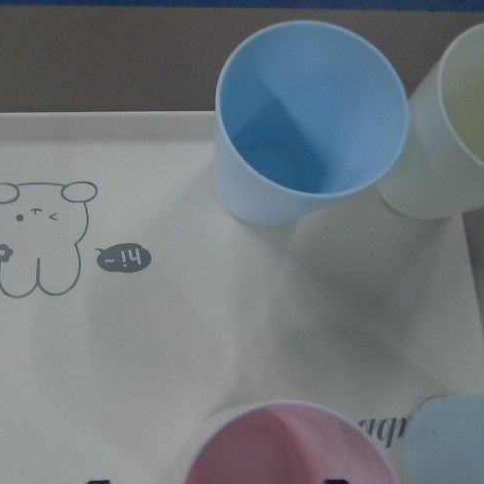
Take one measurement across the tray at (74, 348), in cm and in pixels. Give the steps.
True size ≈ 16.6 cm
Edge pixels: (198, 112), (198, 425)
Size in pixels = 425 − 112 = 313 px
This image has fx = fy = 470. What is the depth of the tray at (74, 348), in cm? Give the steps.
Distance = focal length × true size ÷ size in pixels = 470 × 16.6 ÷ 313 = 24.9 cm
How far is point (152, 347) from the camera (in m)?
0.239
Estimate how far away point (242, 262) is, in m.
0.251
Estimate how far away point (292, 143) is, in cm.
25.4
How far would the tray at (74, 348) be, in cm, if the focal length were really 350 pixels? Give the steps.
Distance = focal length × true size ÷ size in pixels = 350 × 16.6 ÷ 313 = 18.6 cm
